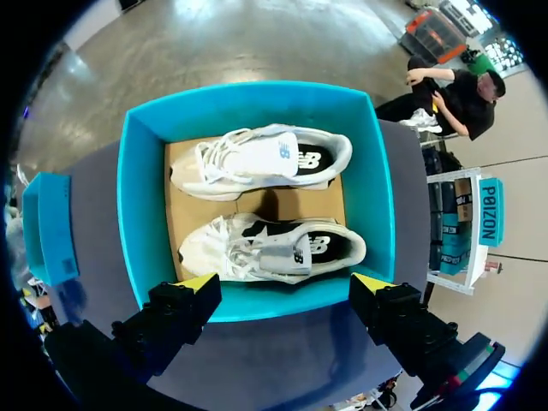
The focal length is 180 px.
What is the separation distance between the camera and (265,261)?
0.738 feet

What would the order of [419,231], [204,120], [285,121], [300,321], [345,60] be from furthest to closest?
1. [345,60]
2. [419,231]
3. [300,321]
4. [285,121]
5. [204,120]

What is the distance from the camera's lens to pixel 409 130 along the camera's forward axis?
1.352 feet

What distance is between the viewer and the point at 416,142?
416 millimetres

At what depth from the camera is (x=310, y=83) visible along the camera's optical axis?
0.203 meters

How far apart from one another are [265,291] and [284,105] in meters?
0.288

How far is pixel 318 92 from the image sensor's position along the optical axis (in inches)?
8.49

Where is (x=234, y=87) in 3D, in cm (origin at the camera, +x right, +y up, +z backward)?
(-6.7, 15.9, -18.7)

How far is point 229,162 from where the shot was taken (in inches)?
8.97

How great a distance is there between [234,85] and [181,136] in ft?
0.527

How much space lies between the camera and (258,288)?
10.73 inches

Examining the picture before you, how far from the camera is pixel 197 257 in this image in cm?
24.6

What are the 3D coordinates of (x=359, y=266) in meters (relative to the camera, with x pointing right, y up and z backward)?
(0.131, -0.101, -0.294)

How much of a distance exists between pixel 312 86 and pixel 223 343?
0.518 metres

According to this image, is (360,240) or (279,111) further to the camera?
(279,111)

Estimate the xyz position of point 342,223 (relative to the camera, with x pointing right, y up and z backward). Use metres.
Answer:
(0.115, -0.025, -0.352)

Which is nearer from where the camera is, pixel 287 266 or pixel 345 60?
pixel 287 266

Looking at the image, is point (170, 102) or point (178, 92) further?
point (178, 92)

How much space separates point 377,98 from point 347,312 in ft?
5.640

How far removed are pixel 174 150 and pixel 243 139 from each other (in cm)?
17.4

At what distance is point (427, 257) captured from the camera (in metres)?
0.419

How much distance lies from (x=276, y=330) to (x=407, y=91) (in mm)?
2429

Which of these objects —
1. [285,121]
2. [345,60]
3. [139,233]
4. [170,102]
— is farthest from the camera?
[345,60]
